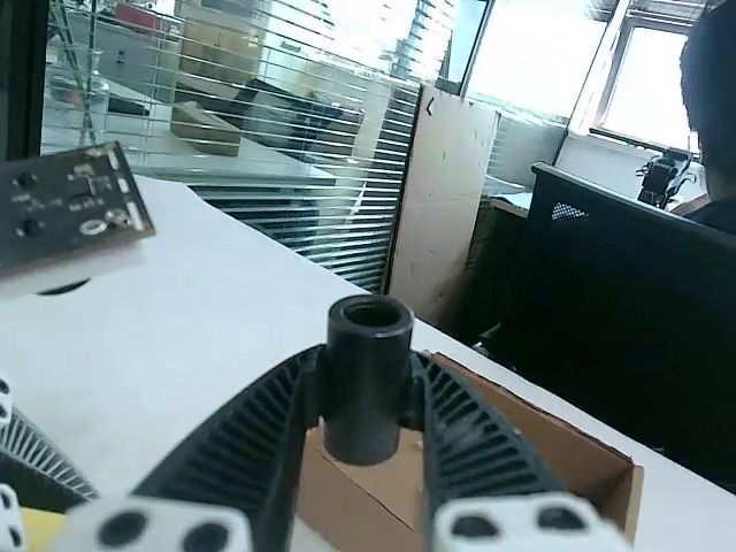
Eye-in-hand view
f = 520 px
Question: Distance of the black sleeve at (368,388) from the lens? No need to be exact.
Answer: approximately 0.12 metres

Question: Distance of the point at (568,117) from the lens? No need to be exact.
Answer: approximately 2.21 metres

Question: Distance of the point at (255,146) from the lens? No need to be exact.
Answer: approximately 1.17 metres

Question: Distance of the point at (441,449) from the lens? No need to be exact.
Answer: approximately 0.09 metres

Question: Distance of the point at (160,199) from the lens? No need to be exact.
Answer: approximately 0.66 metres

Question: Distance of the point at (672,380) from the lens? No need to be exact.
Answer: approximately 0.62 metres

